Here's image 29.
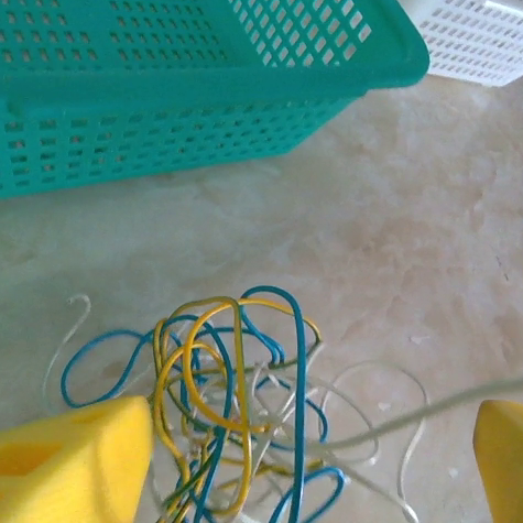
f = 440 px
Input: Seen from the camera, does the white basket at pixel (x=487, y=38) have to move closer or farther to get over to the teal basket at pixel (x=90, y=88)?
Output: closer
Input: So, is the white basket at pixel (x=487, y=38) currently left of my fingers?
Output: no
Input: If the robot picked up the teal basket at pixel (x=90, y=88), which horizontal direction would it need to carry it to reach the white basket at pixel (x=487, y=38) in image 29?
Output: right
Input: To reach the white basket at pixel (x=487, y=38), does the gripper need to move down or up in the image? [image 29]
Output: up
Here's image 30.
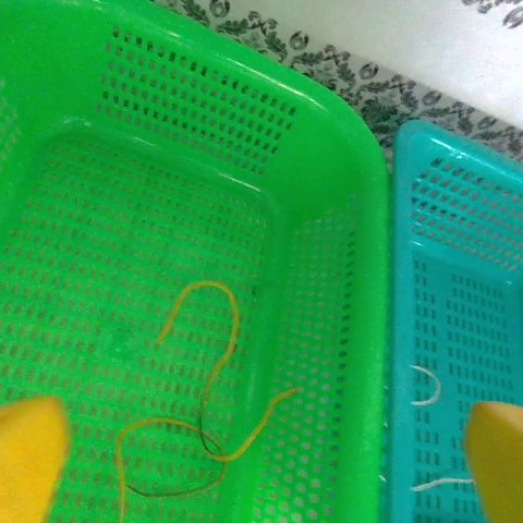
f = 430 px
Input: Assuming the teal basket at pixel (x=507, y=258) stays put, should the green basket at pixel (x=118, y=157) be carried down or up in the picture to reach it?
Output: down
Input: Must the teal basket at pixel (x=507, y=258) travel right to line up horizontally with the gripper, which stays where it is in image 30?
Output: no
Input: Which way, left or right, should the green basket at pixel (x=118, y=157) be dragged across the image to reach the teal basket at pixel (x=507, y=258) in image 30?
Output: right
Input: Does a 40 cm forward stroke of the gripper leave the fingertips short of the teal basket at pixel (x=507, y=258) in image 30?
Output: no
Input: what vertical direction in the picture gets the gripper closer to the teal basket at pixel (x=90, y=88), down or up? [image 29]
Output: up
